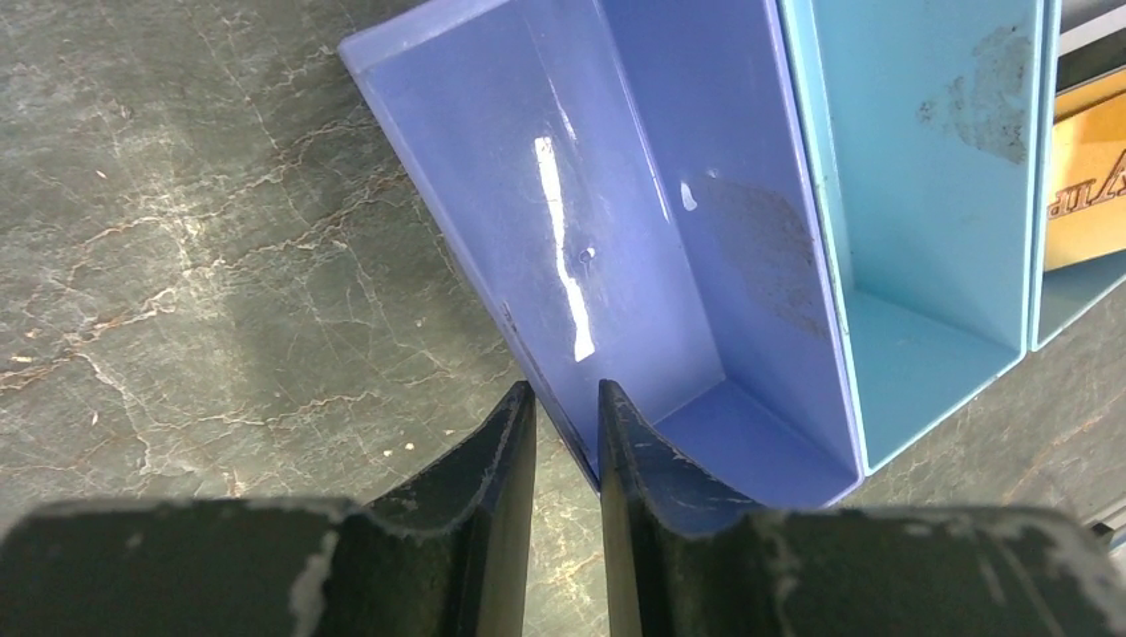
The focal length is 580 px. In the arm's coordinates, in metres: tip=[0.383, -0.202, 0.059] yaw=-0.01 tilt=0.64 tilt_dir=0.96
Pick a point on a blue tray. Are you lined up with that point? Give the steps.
Blue tray: pixel (588, 118)
Going straight down, the gripper lands at: (513, 332)
Offset right in the image ≈ 0.026 m
Offset up in the image ≈ 0.066 m
Image right, in the arm's axes = (cos(yaw), sin(yaw)) = (cos(-0.01), sin(-0.01)) = (1.000, -0.010)
Image up, in the arm's axes = (-sin(yaw), cos(yaw)) = (0.010, 1.000)
Move = offset right * image right + offset up * image up = 0.026 * (1.000, -0.010) + 0.066 * (0.010, 1.000) = (0.027, 0.066) m
Goal = tip + move = (0.383, -0.202) + (0.027, 0.066) = (0.410, -0.136) m
Length of the move = sqrt(0.027^2 + 0.066^2) = 0.071 m
Lined up (within 0.02 m)? 0.071 >= 0.02, so no
